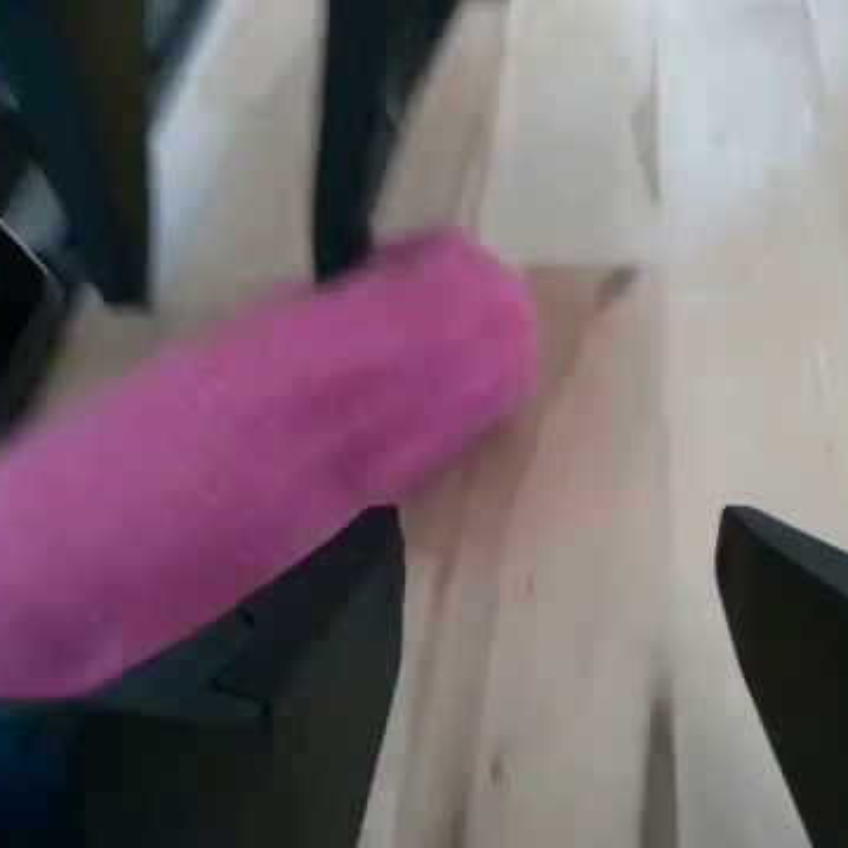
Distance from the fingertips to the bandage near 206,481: 5 cm.
